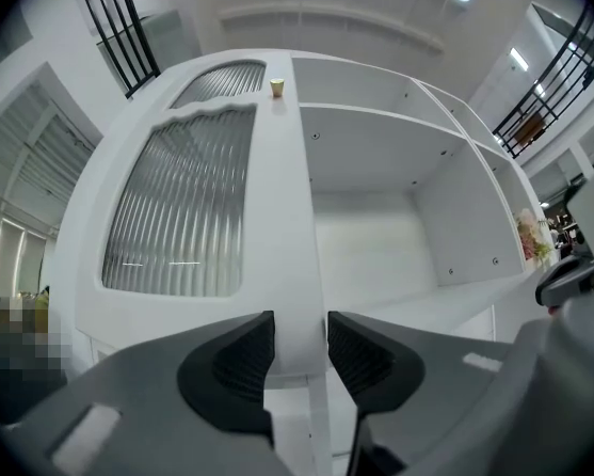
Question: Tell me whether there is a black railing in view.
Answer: Yes, black railings are visible near the top of the photo.

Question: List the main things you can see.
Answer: A white cabinet with ribbed glass panels and open shelves, a small gold knob, black railings, some flowers and the dark gripper jaws are in view.

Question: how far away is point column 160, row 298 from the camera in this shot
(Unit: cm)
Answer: 10.6 centimeters

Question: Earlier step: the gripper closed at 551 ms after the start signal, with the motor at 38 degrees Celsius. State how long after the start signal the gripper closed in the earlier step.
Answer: 551 ms

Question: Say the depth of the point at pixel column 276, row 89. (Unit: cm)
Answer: 17.7 centimeters

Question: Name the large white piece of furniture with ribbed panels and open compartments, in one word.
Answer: Cabinet

